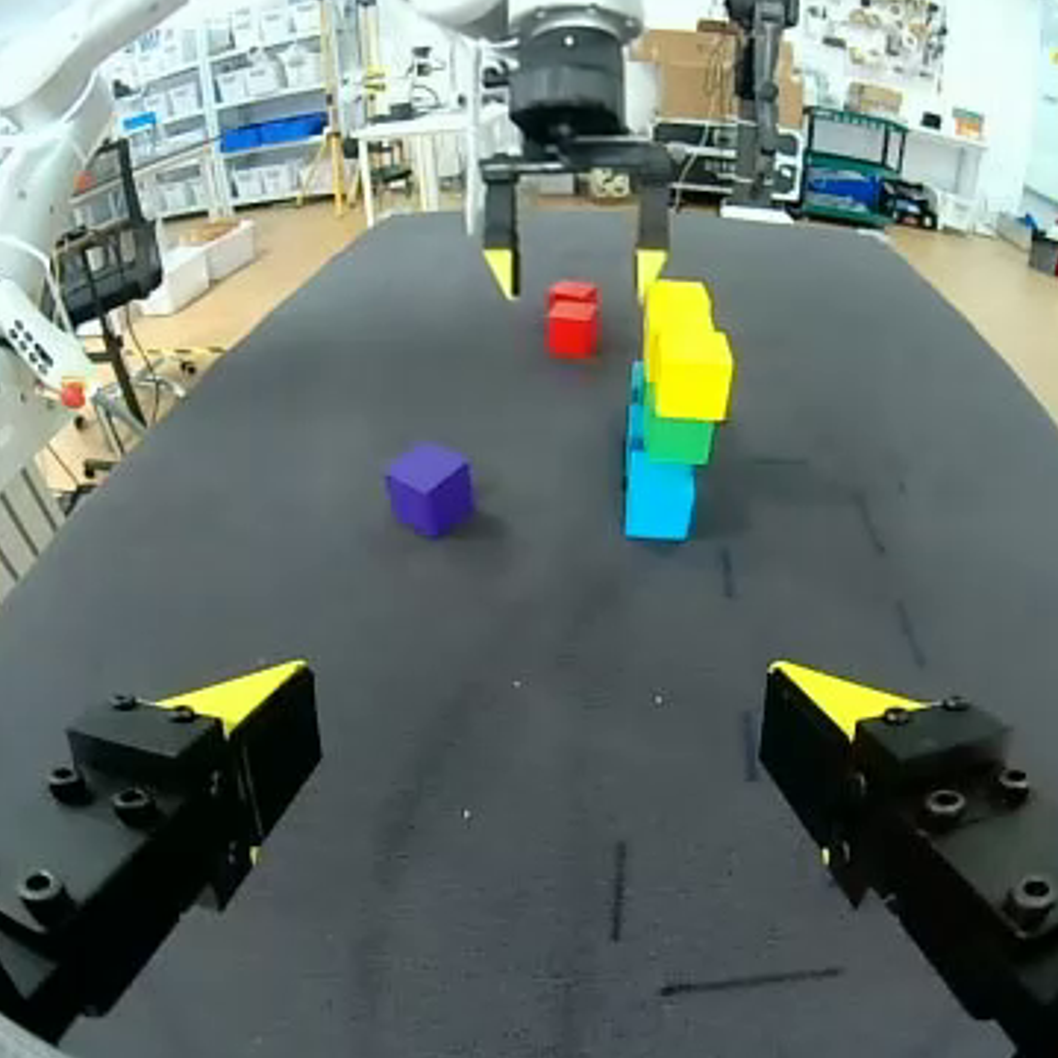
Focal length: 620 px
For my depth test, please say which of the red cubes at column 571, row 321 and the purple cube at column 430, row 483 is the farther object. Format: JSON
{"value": "red cubes"}
